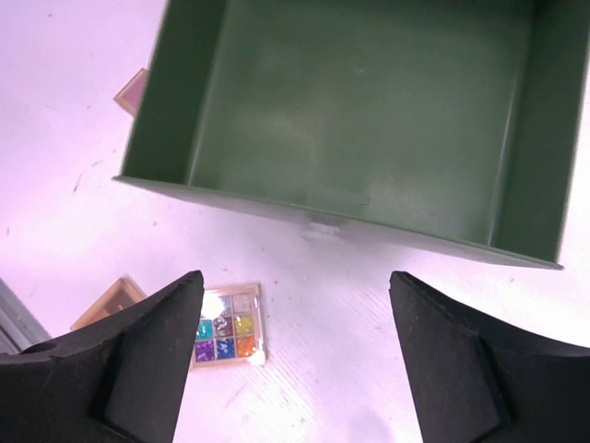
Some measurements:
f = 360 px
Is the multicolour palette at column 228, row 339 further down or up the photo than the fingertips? The multicolour palette at column 228, row 339 is further down in the photo.
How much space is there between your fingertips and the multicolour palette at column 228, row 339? About 0.208 metres from the multicolour palette at column 228, row 339.
